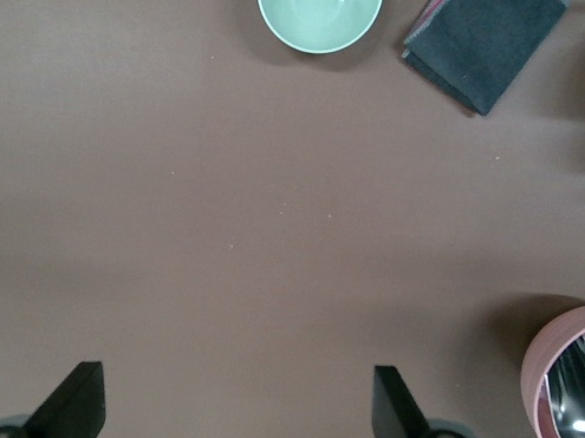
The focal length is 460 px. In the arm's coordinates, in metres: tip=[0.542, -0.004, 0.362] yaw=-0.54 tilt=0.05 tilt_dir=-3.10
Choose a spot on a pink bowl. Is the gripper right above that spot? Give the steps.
Pink bowl: pixel (561, 331)
Going straight down, the gripper lands at: (272, 217)
Error right in the picture ≈ 0.292 m
Error up in the picture ≈ -0.107 m
Picture right, in the arm's axes = (cos(yaw), sin(yaw)) = (cos(-0.54), sin(-0.54)) = (0.858, -0.514)
Picture up, in the arm's axes = (-sin(yaw), cos(yaw)) = (0.514, 0.858)
Move = error right × picture right + error up × picture up = 0.292 × (0.858, -0.514) + (-0.107) × (0.514, 0.858) = (0.196, -0.242) m
Target = tip + move = (0.542, -0.004) + (0.196, -0.242) = (0.738, -0.246) m
Distance to move = √(0.196² + (-0.242)²) = 0.311 m
Lined up (within 0.02 m)? 0.311 ≥ 0.02, so no
